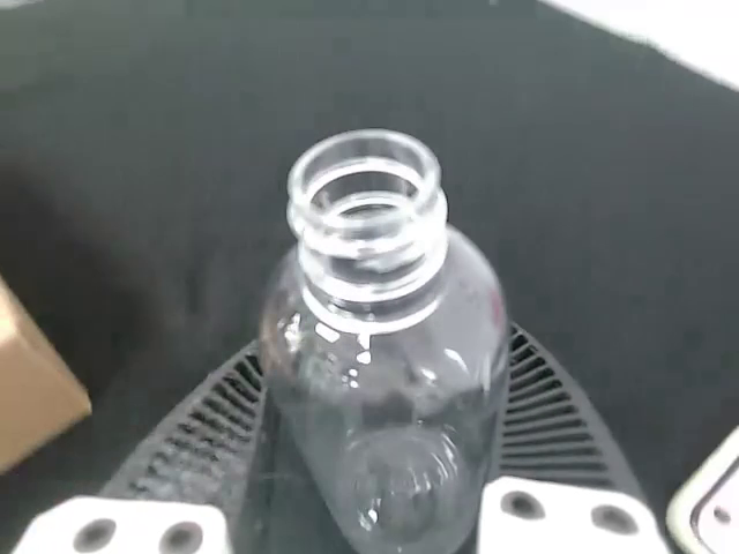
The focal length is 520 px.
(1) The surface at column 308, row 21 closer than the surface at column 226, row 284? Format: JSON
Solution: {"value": false}
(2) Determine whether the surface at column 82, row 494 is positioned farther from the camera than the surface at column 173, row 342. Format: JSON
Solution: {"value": false}
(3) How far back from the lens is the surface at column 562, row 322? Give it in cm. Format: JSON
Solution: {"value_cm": 19.4}
